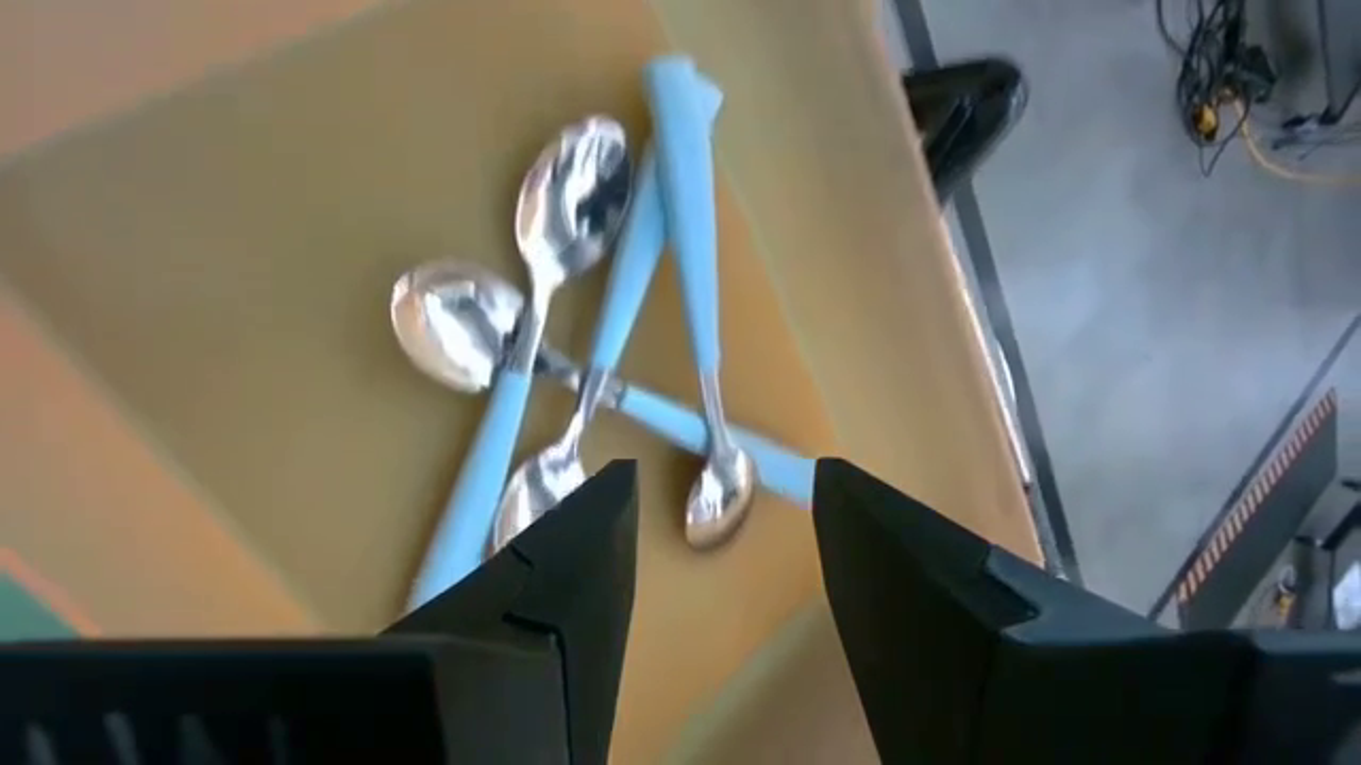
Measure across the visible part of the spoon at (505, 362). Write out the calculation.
True size ≈ 13.6 cm
Edges: (410, 595), (606, 117)
Size in the image = sqrt((606 - 410)^2 + (595 - 117)^2) = 517 px
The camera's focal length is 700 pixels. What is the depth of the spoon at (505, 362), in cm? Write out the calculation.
Distance = focal length * true size / size in the image = 700 * 13.6 / 517 = 18.4 cm
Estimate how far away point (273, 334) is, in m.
0.16
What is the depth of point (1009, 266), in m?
1.72
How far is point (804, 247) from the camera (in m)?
0.22
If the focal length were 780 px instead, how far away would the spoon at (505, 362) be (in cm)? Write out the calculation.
Distance = focal length * true size / size in the image = 780 * 13.6 / 517 = 20.5 cm
